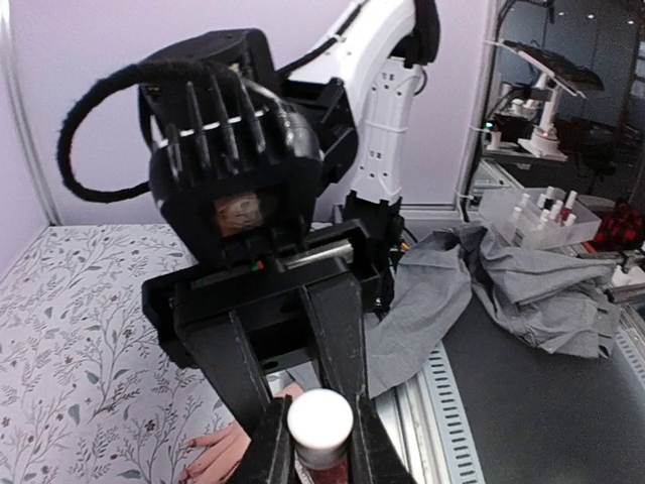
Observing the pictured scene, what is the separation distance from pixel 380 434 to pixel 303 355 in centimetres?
8.8

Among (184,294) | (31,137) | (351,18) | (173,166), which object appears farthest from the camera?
(31,137)

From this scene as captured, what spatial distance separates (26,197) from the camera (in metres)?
0.619

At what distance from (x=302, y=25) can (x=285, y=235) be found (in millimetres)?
581

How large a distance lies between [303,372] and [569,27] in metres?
4.728

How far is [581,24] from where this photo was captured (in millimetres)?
2780

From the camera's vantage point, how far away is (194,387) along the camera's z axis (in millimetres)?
385

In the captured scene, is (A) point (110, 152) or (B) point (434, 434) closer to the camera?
(B) point (434, 434)

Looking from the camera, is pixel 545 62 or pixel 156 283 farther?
pixel 545 62

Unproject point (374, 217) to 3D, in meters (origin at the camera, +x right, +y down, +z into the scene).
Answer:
(0.076, -0.028, 0.473)

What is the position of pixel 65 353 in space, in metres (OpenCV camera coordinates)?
(-0.383, 0.175, 0.399)

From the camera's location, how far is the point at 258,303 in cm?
12.0

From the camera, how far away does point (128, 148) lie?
25.34 inches

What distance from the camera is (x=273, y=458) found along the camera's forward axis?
0.202 feet

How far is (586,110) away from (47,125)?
17.002ft

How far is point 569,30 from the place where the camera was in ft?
9.352

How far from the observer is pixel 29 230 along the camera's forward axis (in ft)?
2.062
